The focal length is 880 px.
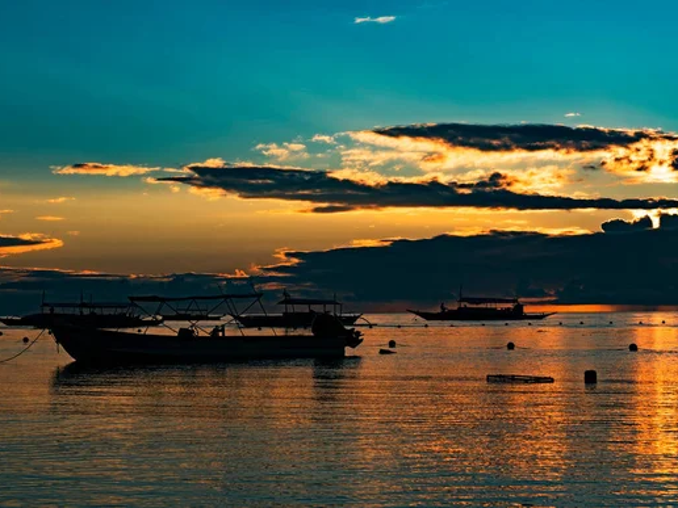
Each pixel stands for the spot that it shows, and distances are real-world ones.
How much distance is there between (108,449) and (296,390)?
103 feet

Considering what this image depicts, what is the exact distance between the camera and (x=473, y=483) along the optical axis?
104 ft

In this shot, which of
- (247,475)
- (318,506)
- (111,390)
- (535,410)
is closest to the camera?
(318,506)

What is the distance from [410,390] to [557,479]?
3641cm

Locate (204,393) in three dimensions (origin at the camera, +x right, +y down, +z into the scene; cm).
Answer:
(-1033, 1070, 6794)

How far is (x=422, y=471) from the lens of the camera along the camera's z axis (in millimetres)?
33717

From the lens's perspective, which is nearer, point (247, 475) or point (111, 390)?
point (247, 475)

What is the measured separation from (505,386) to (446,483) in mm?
43036

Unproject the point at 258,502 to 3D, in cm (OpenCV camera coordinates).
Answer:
(-265, 817, 2905)

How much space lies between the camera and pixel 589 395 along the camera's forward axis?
2556 inches

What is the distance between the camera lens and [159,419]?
50.0 metres

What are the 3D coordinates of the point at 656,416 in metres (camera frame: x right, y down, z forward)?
(18.65, 9.58, 51.41)

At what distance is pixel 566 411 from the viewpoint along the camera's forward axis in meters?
54.0

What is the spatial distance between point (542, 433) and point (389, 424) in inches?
317

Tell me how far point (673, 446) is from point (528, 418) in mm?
12107

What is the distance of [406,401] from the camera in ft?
197

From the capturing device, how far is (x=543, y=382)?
255 feet

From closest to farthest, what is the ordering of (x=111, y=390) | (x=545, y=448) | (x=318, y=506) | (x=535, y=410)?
1. (x=318, y=506)
2. (x=545, y=448)
3. (x=535, y=410)
4. (x=111, y=390)

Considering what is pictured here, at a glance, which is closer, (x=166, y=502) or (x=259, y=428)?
(x=166, y=502)

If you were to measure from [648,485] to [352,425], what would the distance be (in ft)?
61.6

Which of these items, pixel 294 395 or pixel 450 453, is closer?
pixel 450 453

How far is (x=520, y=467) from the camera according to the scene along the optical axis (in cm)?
3453

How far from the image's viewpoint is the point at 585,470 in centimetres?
3376
